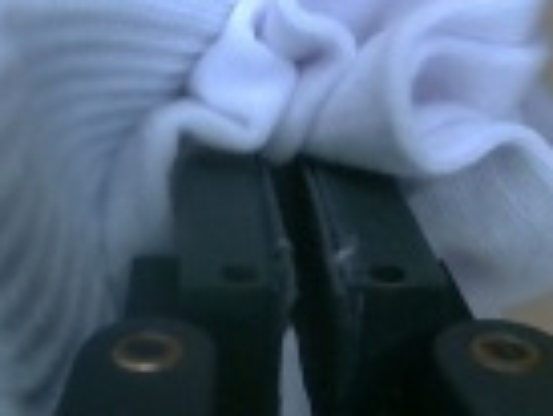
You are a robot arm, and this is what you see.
What's the z-distance of the point at (236, 82) from the camera?
A. 2.3 centimeters B. 9.7 centimeters C. 3.7 centimeters D. 6.0 centimeters
B
camera to the point at (458, 349) distance pls
A. 4.2 centimeters B. 2.4 centimeters C. 7.3 centimeters
C
Given 3.1 centimeters, is the point at (260, 284) nearer the camera than that?
A. Yes B. No
B
Say whether the point at (244, 381) is located less than 20 centimeters from the camera that shot this.
A. No B. Yes
B
